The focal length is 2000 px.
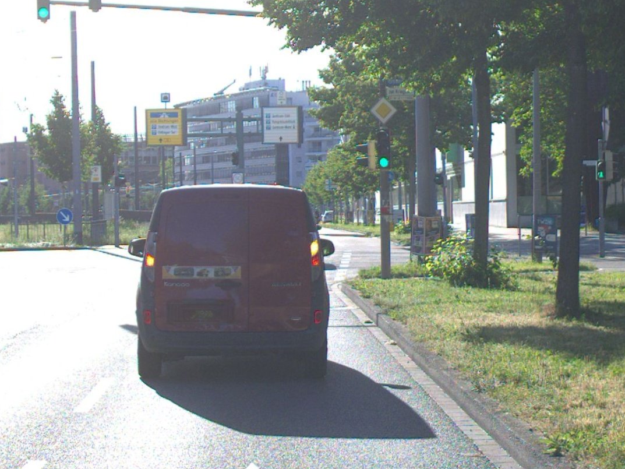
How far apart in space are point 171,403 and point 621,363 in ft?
13.2

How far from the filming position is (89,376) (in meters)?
19.3

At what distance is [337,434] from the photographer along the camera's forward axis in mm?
14714

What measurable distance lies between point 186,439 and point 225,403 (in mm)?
2655

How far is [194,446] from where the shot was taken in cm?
1388

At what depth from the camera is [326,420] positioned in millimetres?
15642

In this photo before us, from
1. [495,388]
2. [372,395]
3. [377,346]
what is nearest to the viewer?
[495,388]

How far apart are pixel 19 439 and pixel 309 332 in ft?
12.8

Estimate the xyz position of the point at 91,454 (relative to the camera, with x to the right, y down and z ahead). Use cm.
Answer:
(-148, 146, 1336)

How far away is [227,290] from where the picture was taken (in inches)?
682

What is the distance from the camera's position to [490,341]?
837 inches

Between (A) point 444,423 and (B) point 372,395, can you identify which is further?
(B) point 372,395

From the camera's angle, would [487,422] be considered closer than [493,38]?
Yes

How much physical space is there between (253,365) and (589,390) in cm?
322

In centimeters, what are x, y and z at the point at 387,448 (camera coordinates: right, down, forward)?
(52, 147, 1385)

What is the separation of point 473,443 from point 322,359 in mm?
3340

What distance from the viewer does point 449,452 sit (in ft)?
45.2

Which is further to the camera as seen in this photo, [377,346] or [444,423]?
[377,346]

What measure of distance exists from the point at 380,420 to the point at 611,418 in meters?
2.47

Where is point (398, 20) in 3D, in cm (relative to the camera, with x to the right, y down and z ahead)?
(137, -342, 3203)

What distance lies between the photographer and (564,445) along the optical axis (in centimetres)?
1261

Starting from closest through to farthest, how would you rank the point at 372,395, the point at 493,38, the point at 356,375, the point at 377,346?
1. the point at 372,395
2. the point at 356,375
3. the point at 377,346
4. the point at 493,38

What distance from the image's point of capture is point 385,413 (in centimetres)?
1616
